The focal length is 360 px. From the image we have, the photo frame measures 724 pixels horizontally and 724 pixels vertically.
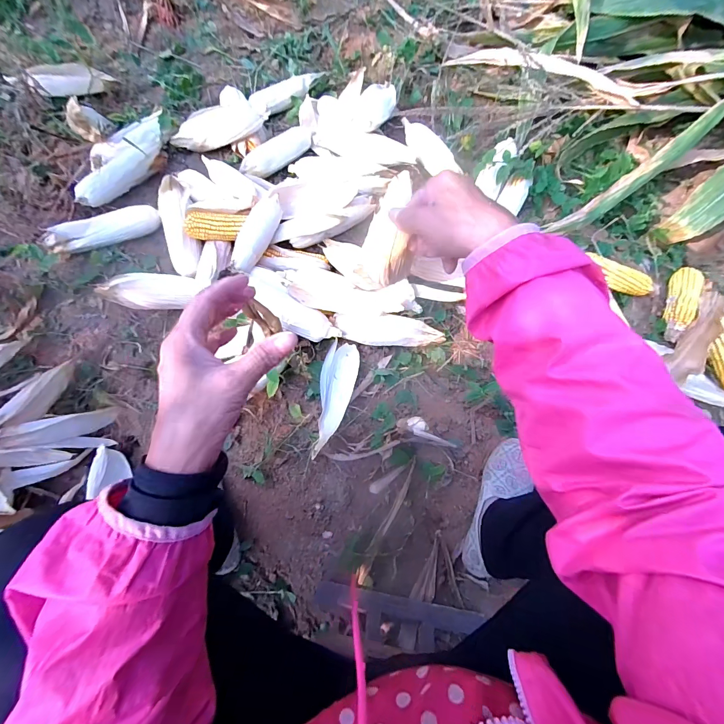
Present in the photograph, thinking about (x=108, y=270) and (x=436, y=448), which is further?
(x=108, y=270)

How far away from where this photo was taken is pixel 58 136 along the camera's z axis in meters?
0.83

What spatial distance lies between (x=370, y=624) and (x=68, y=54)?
149.8 cm

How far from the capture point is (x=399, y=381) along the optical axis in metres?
0.70

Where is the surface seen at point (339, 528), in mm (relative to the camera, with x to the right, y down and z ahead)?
(-41, 302, 649)

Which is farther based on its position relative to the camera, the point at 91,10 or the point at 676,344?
the point at 91,10

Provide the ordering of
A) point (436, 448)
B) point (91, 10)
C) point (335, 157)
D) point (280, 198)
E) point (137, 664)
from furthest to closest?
point (91, 10) → point (335, 157) → point (280, 198) → point (436, 448) → point (137, 664)

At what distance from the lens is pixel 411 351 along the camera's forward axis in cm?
72.8

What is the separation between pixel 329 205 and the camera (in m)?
0.73

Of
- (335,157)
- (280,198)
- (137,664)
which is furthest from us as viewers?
(335,157)

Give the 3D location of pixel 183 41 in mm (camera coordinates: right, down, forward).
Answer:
(-481, -863, 963)

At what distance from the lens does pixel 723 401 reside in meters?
0.68

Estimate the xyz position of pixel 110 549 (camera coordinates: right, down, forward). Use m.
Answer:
(-0.151, 0.113, 0.216)

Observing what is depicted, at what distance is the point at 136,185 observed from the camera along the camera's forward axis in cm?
80.8

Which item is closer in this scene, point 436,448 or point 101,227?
point 436,448

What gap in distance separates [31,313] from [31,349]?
0.08m

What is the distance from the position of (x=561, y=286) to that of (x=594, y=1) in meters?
1.00

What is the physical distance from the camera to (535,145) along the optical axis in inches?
32.90

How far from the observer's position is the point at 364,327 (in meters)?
0.71

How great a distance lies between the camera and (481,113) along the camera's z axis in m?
0.90

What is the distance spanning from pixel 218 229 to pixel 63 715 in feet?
2.37

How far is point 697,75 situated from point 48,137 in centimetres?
139.2

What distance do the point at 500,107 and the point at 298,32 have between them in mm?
606
